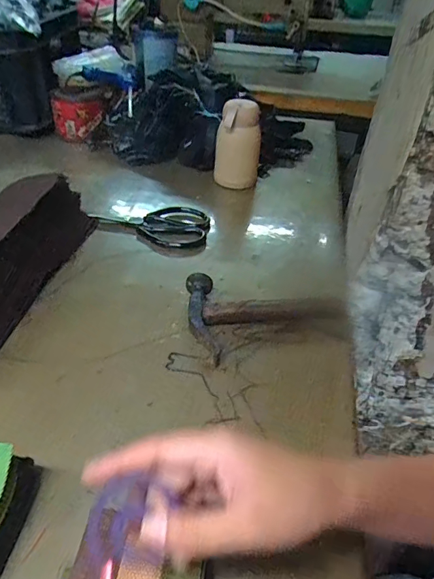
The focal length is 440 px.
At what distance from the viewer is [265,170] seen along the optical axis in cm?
85.9

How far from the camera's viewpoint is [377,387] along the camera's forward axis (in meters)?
0.558

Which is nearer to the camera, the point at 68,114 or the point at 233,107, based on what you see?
the point at 233,107

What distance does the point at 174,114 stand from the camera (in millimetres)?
811

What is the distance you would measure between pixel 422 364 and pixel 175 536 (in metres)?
0.381

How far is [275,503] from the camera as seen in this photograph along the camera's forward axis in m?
0.243

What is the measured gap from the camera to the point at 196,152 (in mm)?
815

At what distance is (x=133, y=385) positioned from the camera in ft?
1.450

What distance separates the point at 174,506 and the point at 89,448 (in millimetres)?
168

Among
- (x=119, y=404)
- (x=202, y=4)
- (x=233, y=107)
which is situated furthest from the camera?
(x=202, y=4)

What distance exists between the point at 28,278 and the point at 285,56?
128.1cm

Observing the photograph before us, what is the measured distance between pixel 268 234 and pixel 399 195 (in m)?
0.417

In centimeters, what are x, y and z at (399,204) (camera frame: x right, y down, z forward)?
(17.1, -7.9, 41.2)

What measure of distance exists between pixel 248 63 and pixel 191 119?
80.3 centimetres

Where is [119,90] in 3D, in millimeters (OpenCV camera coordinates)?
(-203, -414, 914)

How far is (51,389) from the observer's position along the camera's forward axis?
0.432m

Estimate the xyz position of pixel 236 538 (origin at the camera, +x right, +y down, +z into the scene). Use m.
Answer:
(0.010, 0.131, 0.230)

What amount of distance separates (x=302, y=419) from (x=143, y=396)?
0.516ft

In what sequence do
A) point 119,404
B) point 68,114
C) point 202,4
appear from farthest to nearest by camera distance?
point 202,4 > point 68,114 > point 119,404

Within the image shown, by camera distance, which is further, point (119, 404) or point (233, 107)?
point (233, 107)

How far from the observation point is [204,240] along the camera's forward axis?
2.129 feet

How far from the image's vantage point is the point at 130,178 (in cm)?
80.5

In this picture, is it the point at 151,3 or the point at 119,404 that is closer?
the point at 119,404
